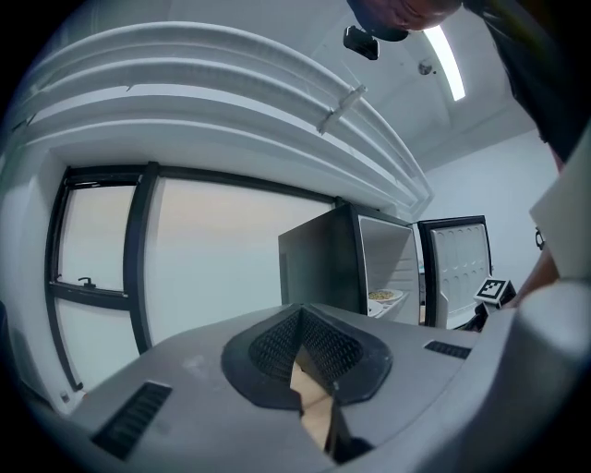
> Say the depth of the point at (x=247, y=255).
91.3 cm
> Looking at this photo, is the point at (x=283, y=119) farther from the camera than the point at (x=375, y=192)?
no
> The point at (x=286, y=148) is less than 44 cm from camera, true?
no
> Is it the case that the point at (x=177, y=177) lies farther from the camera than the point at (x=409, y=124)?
no
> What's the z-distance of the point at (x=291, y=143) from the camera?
93.3 cm
